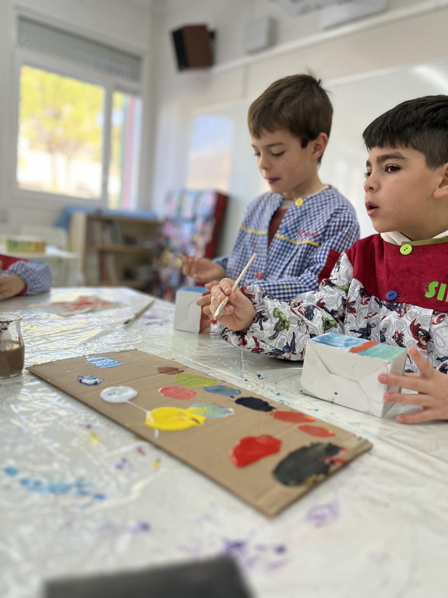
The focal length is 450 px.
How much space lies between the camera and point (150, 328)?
3.67ft

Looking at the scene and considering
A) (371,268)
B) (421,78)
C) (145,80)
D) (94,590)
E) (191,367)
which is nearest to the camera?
(94,590)

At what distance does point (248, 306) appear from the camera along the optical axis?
88 cm

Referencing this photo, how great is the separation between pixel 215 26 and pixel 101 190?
5.78ft

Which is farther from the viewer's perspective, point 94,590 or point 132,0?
point 132,0

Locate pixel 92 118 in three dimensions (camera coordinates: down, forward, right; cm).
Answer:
(-170, 420, -124)

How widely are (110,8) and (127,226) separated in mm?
1935

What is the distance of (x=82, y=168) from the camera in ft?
13.9

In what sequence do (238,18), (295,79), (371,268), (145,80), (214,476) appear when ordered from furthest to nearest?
(145,80) → (238,18) → (295,79) → (371,268) → (214,476)

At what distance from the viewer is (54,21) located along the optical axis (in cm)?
373

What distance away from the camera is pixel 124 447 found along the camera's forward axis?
508mm

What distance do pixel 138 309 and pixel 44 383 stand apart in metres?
0.67

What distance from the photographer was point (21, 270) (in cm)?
139

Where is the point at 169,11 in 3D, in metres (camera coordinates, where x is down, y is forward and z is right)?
(-2.72, 4.23, -0.52)

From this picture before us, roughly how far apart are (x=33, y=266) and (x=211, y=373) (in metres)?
0.88

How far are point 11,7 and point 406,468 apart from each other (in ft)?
14.3

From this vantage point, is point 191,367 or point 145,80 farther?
point 145,80

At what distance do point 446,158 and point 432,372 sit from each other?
46 cm

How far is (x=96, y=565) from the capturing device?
0.34 metres

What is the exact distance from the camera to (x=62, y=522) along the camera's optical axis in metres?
0.38

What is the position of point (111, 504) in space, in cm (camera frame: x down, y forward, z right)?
(19, 41, -10)

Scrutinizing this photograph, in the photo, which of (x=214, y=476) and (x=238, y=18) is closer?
(x=214, y=476)

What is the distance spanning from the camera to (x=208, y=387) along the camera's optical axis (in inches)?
28.0
